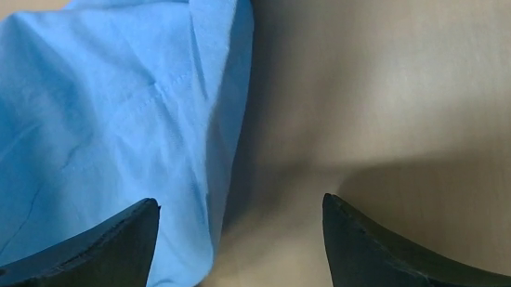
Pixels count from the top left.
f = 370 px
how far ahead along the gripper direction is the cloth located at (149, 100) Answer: ~0.069 m
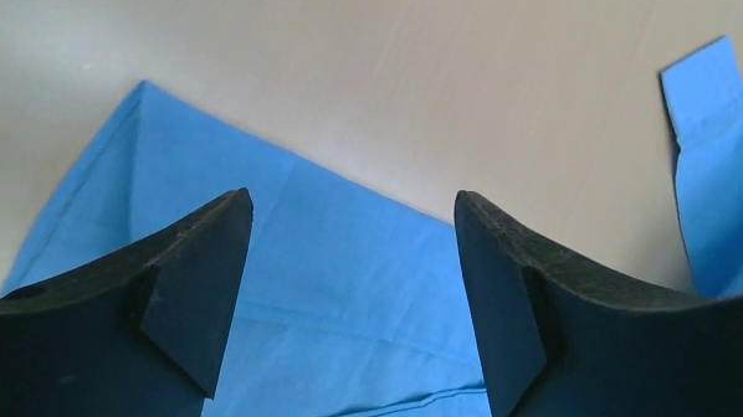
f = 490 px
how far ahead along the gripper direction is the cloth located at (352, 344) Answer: ~0.006 m
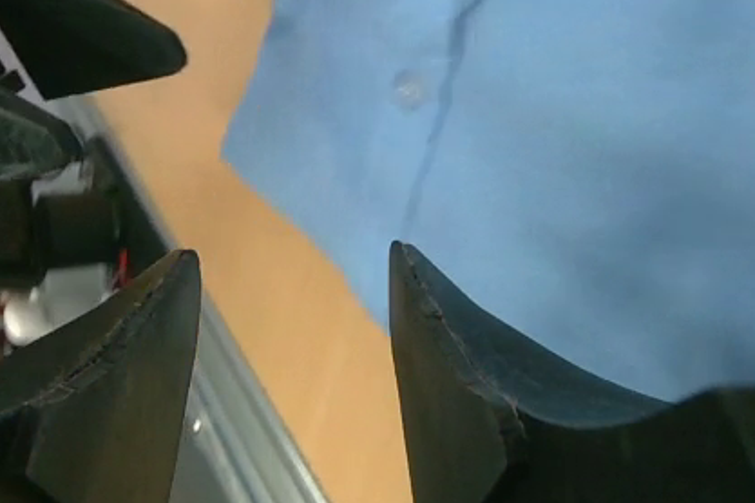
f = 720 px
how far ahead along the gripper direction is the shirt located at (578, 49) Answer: ~0.043 m
